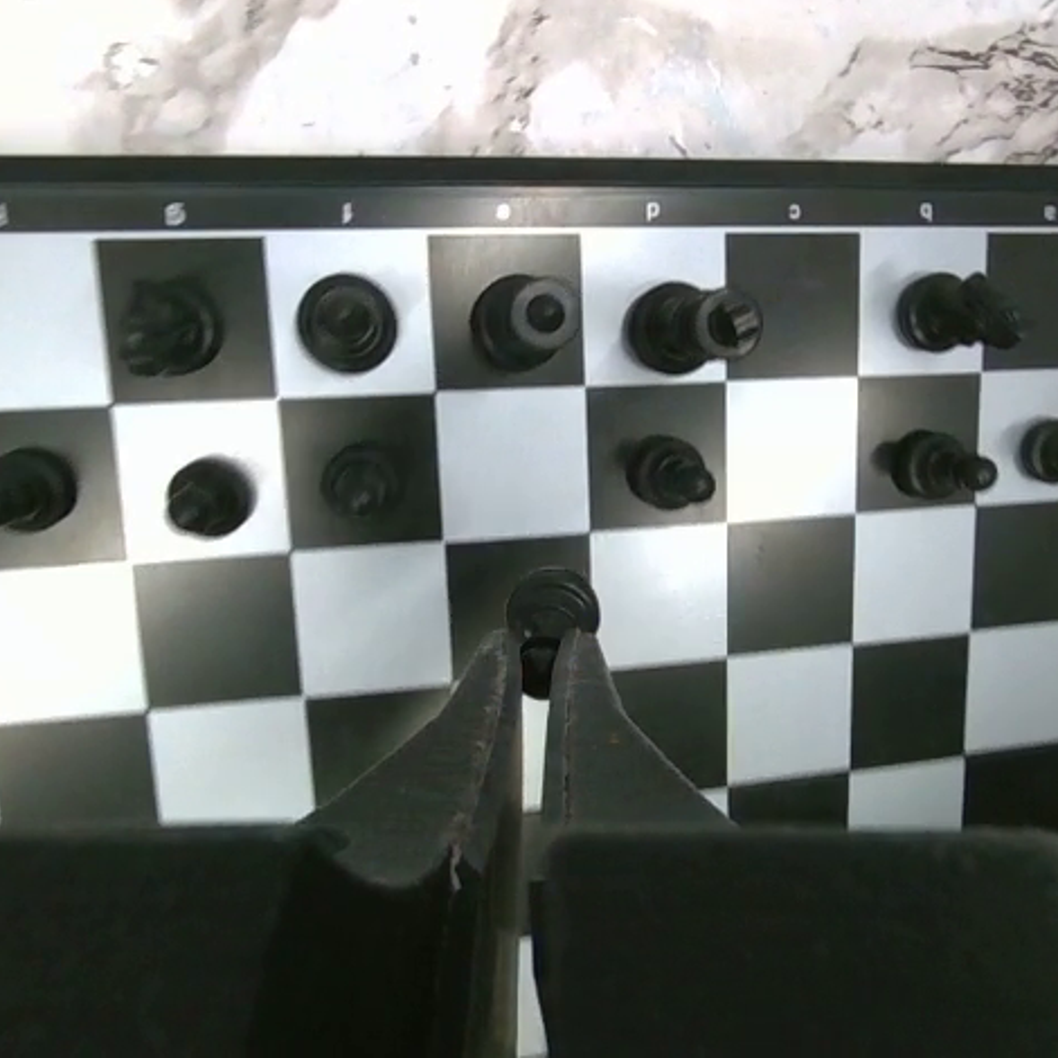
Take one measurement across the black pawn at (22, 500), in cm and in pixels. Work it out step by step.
Physical size ≈ 1.6 cm
Endpoints: (22, 449), (22, 532)
Size in the image = 532 − 449 = 83 px
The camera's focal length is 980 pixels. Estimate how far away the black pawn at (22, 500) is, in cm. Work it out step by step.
Depth = focal length × physical size / size in the image = 980 × 1.6 / 83 = 18.9 cm
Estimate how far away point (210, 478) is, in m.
0.191
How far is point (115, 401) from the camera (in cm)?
19.0
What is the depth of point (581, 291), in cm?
20.5
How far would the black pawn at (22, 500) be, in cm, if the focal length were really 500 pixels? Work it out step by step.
Depth = focal length × physical size / size in the image = 500 × 1.6 / 83 = 9.6 cm
